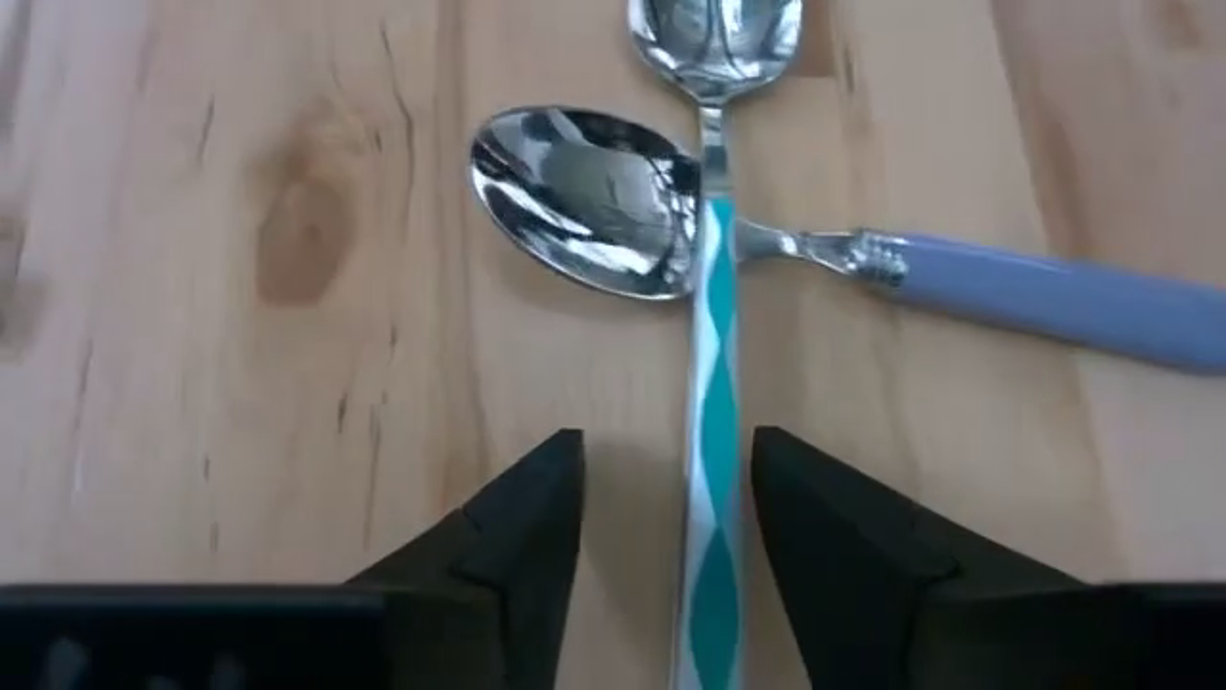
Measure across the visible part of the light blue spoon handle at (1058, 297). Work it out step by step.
Actual span ~ 1.4 cm
Opposite edges: (1051, 335), (1066, 262)
Span in the image = sqrt((1066 - 1051)**2 + (335 - 262)**2) = 75 px
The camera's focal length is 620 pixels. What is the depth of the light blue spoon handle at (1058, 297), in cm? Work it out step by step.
Distance = focal length * actual span / span in the image = 620 * 1.4 / 75 = 11.6 cm
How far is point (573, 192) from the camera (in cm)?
10.2
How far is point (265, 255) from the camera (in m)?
0.105
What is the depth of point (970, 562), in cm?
6.2
